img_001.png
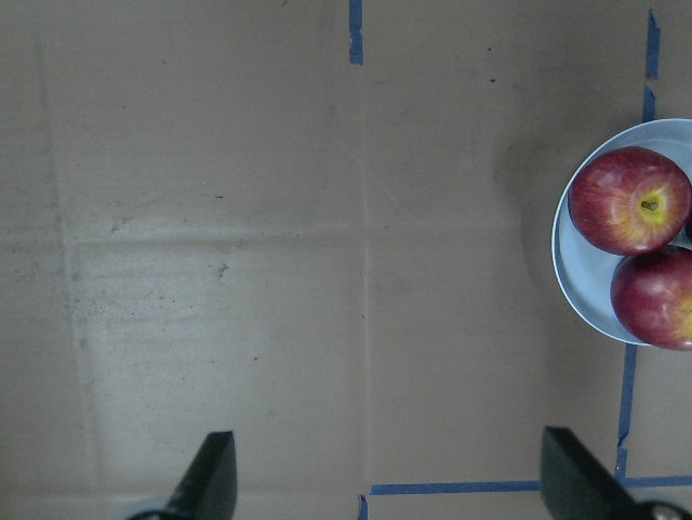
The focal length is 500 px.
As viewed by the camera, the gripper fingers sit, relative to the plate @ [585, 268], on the left.
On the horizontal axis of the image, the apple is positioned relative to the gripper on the right.
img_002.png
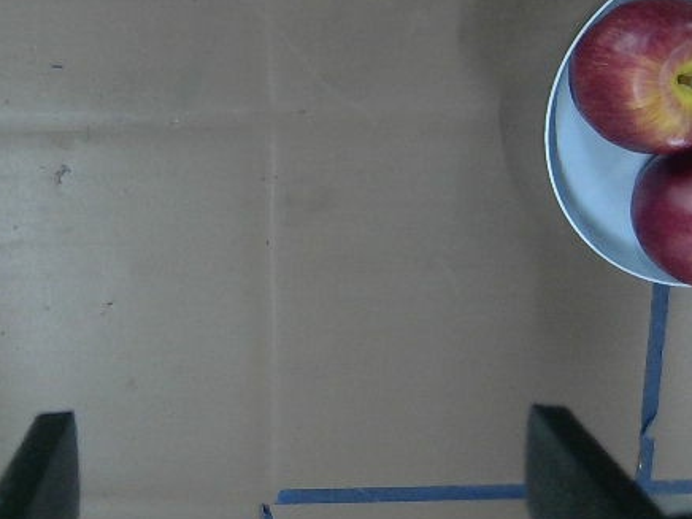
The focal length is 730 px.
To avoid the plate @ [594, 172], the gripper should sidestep left.
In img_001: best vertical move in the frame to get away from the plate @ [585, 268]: down
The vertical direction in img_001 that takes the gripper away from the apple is down.
